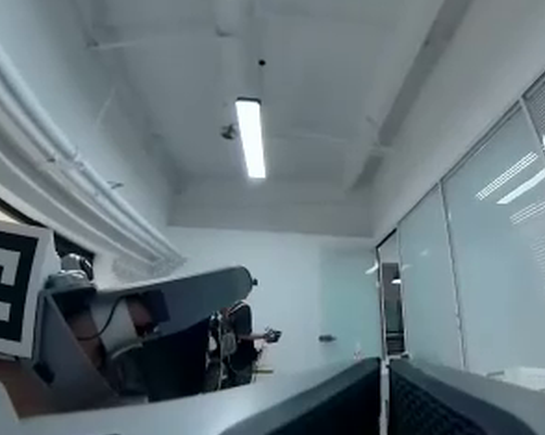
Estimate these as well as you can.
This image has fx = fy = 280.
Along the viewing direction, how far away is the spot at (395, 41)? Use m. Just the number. 2.19
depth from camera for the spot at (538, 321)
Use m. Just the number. 0.99
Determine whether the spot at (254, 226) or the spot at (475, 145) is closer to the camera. spot at (475, 145)
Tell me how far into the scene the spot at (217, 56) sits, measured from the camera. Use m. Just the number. 2.66
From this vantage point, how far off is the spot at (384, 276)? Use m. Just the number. 3.99
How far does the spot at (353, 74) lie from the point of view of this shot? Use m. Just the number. 2.70
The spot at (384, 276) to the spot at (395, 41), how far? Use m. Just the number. 3.22
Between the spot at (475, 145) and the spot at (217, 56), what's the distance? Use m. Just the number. 2.48
